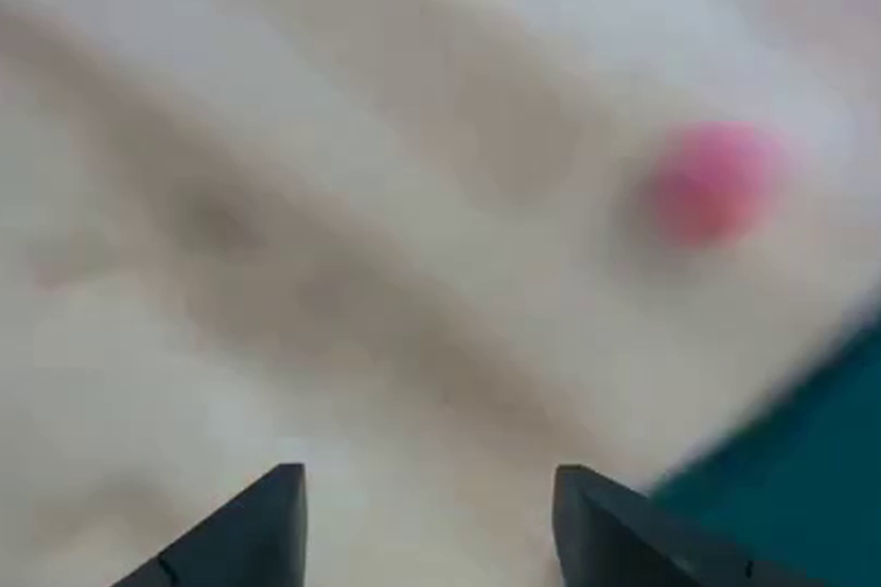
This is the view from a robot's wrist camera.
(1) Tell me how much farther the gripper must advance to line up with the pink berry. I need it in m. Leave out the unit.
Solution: 0.11
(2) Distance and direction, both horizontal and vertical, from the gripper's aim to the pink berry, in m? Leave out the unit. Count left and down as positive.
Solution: [-0.08, -0.04]
